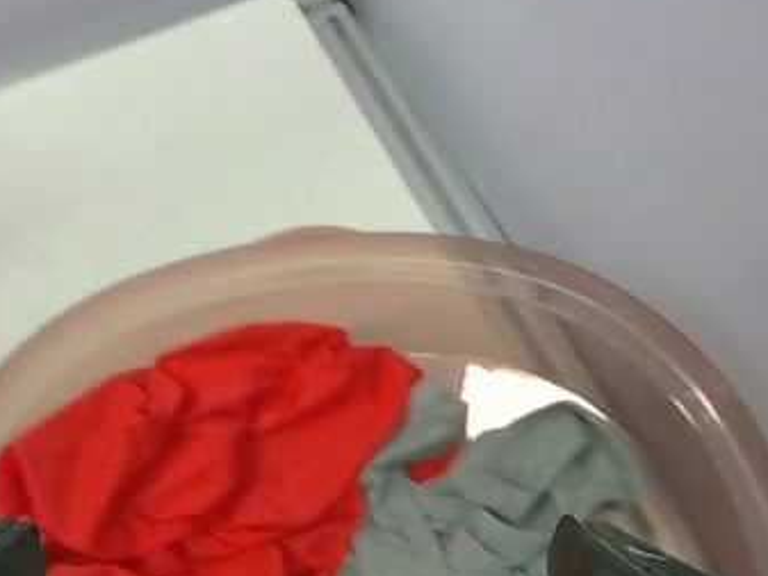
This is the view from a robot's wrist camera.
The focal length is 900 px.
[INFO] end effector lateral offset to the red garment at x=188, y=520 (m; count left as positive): 0.056
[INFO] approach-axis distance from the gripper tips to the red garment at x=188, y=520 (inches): 7.3
